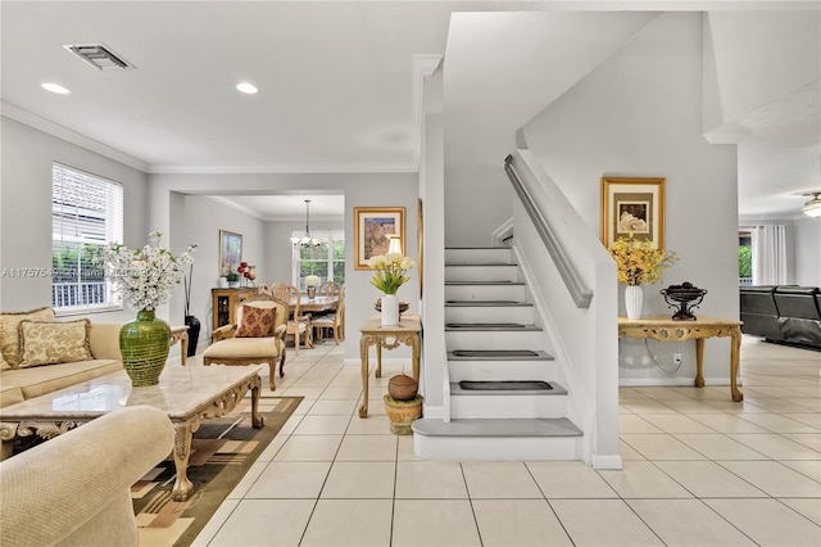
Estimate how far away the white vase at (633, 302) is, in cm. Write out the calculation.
Opposite edges: (633, 285), (633, 319)
Physical size ~ 31.3 cm
Apparent size = 319 - 285 = 34 px
Focal length ~ 410 px
Depth = focal length * physical size / apparent size = 410 * 31.3 / 34 = 377.4 cm
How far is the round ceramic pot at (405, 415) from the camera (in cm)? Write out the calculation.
Opposite edges: (402, 400), (402, 435)
Physical size ~ 24.6 cm
Apparent size = 435 - 400 = 35 px
Depth = focal length * physical size / apparent size = 410 * 24.6 / 35 = 288.2 cm
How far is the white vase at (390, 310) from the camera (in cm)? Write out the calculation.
Opposite edges: (390, 294), (390, 326)
Physical size ~ 26.3 cm
Apparent size = 326 - 294 = 32 px
Depth = focal length * physical size / apparent size = 410 * 26.3 / 32 = 337.0 cm
